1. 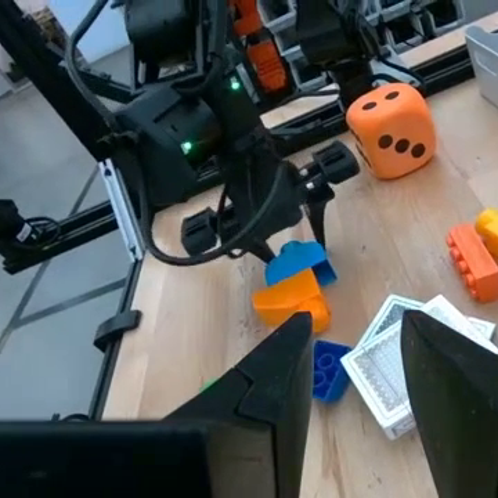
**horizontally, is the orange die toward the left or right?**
right

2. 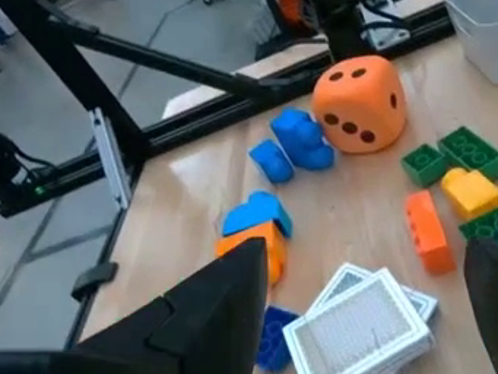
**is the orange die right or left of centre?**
right

